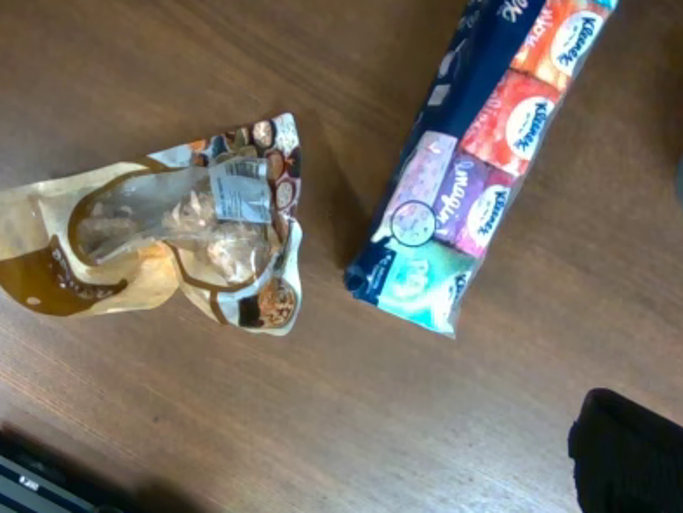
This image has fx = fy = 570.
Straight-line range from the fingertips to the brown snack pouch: 0.28 metres.
